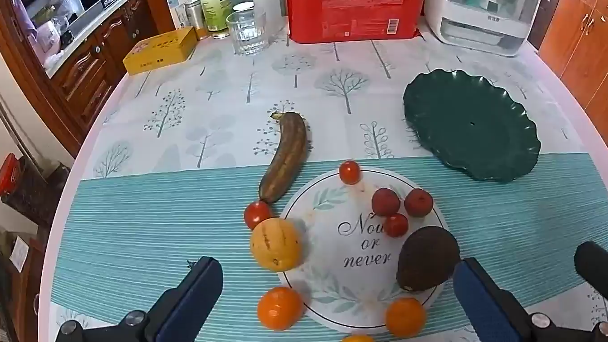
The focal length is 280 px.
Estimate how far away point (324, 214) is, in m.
0.326
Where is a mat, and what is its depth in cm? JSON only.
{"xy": [364, 250], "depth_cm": 30.1}
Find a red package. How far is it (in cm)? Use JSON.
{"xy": [352, 12], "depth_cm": 48.0}
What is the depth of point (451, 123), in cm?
40.0
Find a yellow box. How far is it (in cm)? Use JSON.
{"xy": [160, 51], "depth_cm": 49.3}
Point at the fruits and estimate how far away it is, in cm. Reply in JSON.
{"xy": [276, 250], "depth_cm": 25.2}
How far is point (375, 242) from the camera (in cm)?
30.7
